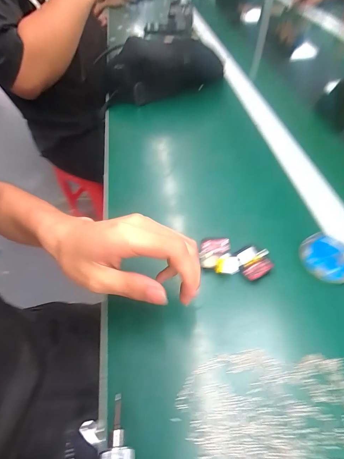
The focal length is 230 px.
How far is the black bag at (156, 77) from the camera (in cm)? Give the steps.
Endpoints: (106, 76), (223, 65)
True size: about 25.4 cm
Size in pixels = sqrt((223 - 106)^2 + (76 - 65)^2) = 118 px
Distance from the camera = focal length * true size / size in pixels = 230 * 25.4 / 118 = 49.5 cm
